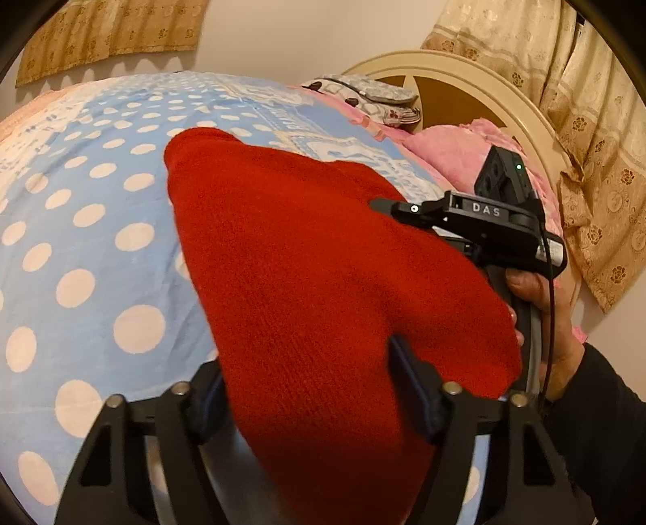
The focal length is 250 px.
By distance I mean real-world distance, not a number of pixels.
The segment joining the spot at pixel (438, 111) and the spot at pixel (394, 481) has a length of 1318 millimeters.
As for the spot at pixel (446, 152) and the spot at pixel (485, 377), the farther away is the spot at pixel (446, 152).
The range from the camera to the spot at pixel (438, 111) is 943 millimeters.
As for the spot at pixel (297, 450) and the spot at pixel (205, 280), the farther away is the spot at pixel (205, 280).
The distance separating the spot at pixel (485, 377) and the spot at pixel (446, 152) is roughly 704 millimeters.
